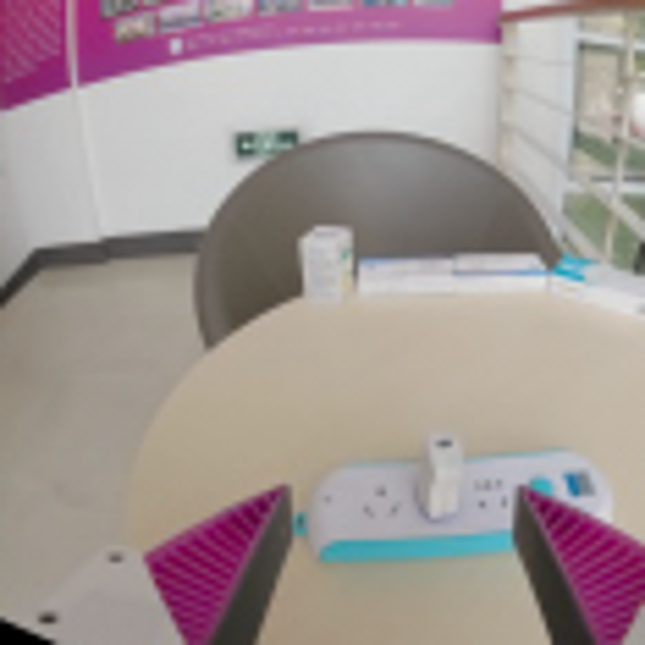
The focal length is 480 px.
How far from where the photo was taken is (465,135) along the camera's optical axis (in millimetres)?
2155

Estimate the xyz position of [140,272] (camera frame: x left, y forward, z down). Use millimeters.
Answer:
(1025, 2549, -266)

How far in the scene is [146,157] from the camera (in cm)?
240.7

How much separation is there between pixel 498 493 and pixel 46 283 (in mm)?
2985

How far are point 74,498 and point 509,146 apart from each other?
88.31 inches

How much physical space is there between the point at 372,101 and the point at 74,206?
6.043 ft

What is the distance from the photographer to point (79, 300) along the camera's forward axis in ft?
7.765

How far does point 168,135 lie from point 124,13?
0.744 metres

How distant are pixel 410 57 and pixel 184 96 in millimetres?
1139

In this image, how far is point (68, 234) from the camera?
269.2 centimetres

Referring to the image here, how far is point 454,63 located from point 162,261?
1.870 metres

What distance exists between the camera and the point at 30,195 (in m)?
2.567

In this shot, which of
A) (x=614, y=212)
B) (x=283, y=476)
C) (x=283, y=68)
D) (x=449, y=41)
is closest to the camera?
(x=283, y=476)

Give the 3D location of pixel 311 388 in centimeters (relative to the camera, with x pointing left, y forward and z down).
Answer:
(1.1, 41.4, 5.7)

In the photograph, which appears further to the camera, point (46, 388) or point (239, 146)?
point (239, 146)

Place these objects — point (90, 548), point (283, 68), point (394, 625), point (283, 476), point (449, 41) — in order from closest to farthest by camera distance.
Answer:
point (394, 625) < point (283, 476) < point (90, 548) < point (449, 41) < point (283, 68)

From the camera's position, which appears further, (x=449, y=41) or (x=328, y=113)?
(x=328, y=113)

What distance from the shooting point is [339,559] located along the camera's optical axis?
0.269 m

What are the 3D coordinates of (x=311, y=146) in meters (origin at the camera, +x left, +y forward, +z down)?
(0.038, 1.124, -0.427)

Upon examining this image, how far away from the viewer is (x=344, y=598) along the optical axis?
0.813 feet

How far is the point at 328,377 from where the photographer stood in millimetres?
423

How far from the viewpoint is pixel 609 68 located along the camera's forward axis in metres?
1.919

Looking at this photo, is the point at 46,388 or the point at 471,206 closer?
the point at 471,206
